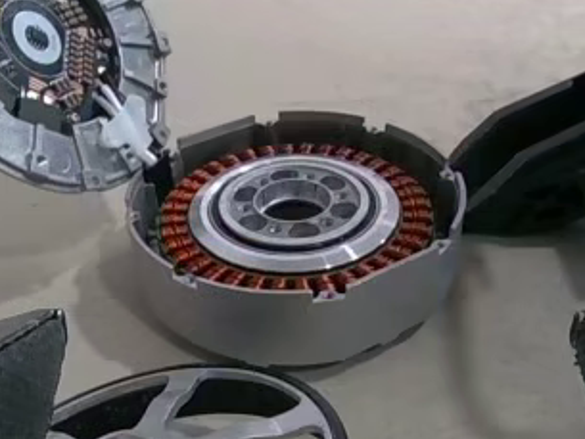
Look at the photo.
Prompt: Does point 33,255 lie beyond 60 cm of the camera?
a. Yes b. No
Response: b

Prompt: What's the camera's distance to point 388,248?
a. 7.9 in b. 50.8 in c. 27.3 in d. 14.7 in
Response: a

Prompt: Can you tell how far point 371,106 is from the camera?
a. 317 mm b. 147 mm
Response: a

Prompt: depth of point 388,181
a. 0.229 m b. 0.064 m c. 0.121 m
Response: a

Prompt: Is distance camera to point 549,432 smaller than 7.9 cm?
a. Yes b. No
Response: b

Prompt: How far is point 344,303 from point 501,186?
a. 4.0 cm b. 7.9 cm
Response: b

